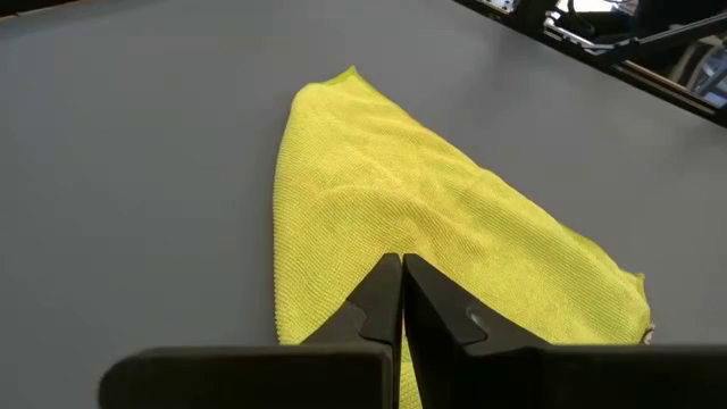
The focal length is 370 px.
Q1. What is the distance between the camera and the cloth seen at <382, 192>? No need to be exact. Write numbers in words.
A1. two hundred twenty-seven millimetres

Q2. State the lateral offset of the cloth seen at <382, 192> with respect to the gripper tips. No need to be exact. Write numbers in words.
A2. one millimetre to the left

